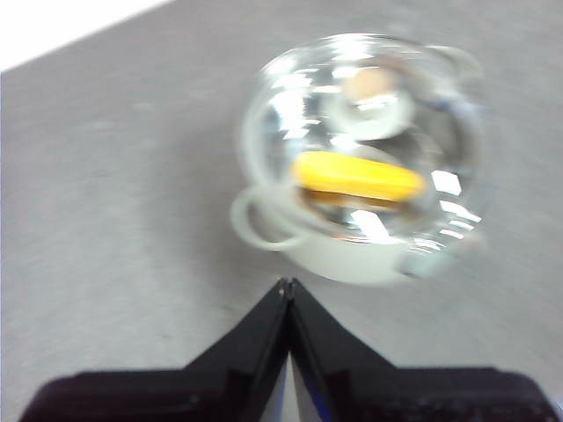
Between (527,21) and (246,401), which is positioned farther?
(527,21)

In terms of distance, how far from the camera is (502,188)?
1.631ft

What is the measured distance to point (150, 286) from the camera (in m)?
0.479

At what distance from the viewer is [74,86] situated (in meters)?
0.634

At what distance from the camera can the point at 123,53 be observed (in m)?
0.658

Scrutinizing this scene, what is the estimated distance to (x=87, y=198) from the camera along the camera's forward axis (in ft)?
1.773

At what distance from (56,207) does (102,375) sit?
1.836ft

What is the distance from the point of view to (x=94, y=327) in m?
0.462

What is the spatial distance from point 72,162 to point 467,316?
55.0 centimetres

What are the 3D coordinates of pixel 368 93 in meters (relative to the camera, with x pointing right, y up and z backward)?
(0.066, 0.098, -0.332)

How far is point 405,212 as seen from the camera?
1.433 feet

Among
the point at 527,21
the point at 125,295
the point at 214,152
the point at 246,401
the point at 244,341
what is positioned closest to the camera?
the point at 246,401

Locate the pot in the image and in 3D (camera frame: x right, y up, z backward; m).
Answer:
[352,255], at (0.058, -0.040, -0.363)

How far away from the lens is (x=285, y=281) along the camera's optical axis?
0.428 ft

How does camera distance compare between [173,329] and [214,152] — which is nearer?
[173,329]

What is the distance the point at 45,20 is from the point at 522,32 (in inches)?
28.80

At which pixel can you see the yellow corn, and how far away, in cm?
[360,176], 41.8 cm

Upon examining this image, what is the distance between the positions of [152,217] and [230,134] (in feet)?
0.518

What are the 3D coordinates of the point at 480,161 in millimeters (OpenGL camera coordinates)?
(175, 46, -366)
